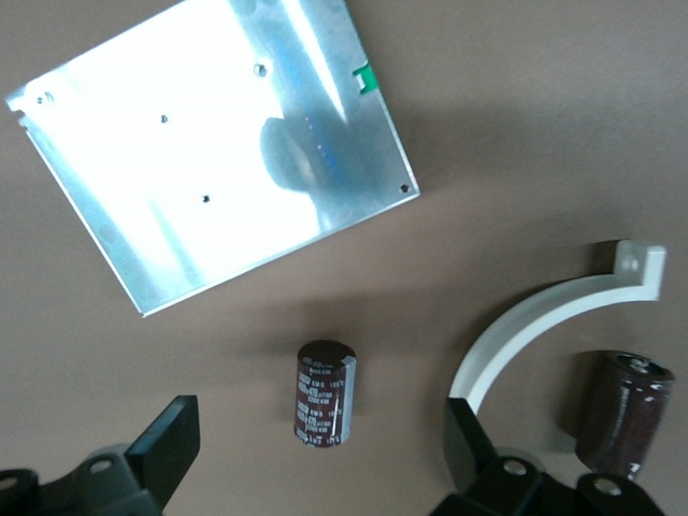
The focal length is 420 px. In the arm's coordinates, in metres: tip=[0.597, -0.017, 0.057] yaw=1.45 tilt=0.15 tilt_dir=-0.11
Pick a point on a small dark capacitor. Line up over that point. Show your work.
Small dark capacitor: pixel (324, 393)
Where the gripper would land: (325, 375)
Offset right in the image ≈ -0.001 m
Offset up in the image ≈ -0.010 m
Image right, in the arm's axes = (cos(yaw), sin(yaw)) = (cos(1.45), sin(1.45)) = (0.121, 0.993)
Image up, in the arm's axes = (-sin(yaw), cos(yaw)) = (-0.993, 0.121)
Move = offset right × image right + offset up × image up = -0.001 × (0.121, 0.993) + (-0.010) × (-0.993, 0.121) = (0.010, -0.002) m
Target = tip + move = (0.597, -0.017) + (0.010, -0.002) = (0.607, -0.019) m
Distance to move = √(0.010² + (-0.002)²) = 0.010 m
Lined up before the move (within 0.02 m)? 0.010 < 0.02, so yes
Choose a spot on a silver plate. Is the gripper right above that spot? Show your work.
Silver plate: pixel (215, 145)
Where the gripper would land: (325, 375)
Offset right in the image ≈ -0.038 m
Offset up in the image ≈ 0.106 m
Image right, in the arm's axes = (cos(yaw), sin(yaw)) = (cos(1.45), sin(1.45)) = (0.121, 0.993)
Image up, in the arm's axes = (-sin(yaw), cos(yaw)) = (-0.993, 0.121)
Move = offset right × image right + offset up × image up = -0.038 × (0.121, 0.993) + 0.106 × (-0.993, 0.121) = (-0.110, -0.025) m
Target = tip + move = (0.597, -0.017) + (-0.110, -0.025) = (0.487, -0.042) m
Distance to move = √((-0.110)² + (-0.025)²) = 0.113 m
Lined up (within 0.02 m)? 0.113 ≥ 0.02, so no
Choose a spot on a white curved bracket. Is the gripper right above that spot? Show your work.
White curved bracket: pixel (538, 315)
Where the gripper would land: (325, 375)
Offset right in the image ≈ 0.102 m
Offset up in the image ≈ 0.025 m
Image right, in the arm's axes = (cos(yaw), sin(yaw)) = (cos(1.45), sin(1.45)) = (0.121, 0.993)
Image up, in the arm's axes = (-sin(yaw), cos(yaw)) = (-0.993, 0.121)
Move = offset right × image right + offset up × image up = 0.102 × (0.121, 0.993) + 0.025 × (-0.993, 0.121) = (-0.012, 0.104) m
Target = tip + move = (0.597, -0.017) + (-0.012, 0.104) = (0.585, 0.087) m
Distance to move = √((-0.012)² + 0.104²) = 0.105 m
Lined up (within 0.02 m)? 0.105 ≥ 0.02, so no
